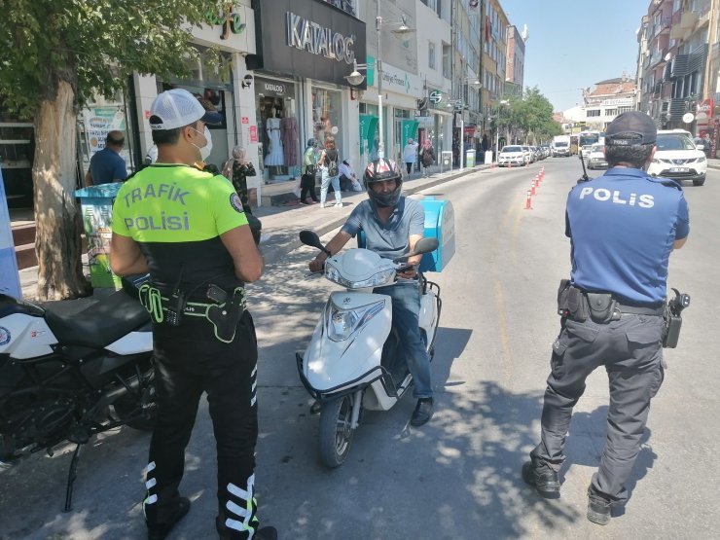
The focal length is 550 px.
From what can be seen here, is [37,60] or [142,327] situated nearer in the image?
[142,327]

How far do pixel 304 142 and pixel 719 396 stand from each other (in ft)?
51.5

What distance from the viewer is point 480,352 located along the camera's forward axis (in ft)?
16.6

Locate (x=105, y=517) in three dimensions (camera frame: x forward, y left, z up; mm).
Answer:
(2900, 1333, -1295)

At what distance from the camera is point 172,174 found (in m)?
2.30

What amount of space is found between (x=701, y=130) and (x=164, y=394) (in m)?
58.0

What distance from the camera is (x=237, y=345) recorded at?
246cm

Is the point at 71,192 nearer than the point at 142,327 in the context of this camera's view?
No

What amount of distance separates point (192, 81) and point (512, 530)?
41.3 ft

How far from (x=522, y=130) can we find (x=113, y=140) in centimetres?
7577

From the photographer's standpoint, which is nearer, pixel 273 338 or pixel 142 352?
pixel 142 352

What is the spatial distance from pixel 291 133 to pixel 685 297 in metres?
15.7

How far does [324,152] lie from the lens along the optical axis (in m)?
13.9

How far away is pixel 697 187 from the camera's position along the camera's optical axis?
727 inches

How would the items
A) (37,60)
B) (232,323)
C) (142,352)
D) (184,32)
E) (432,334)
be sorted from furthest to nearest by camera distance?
(184,32) → (37,60) → (432,334) → (142,352) → (232,323)

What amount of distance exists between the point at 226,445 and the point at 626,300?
1992 millimetres

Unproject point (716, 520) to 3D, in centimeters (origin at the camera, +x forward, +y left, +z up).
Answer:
(273, -176, -124)

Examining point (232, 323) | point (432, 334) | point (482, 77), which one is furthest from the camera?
point (482, 77)

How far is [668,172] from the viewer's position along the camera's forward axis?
18.3 meters

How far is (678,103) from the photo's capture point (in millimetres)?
53969

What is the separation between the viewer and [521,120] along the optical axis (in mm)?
65938

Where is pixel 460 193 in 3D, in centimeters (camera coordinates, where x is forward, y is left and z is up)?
(2012, -366, 279)

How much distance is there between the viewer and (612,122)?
281 centimetres
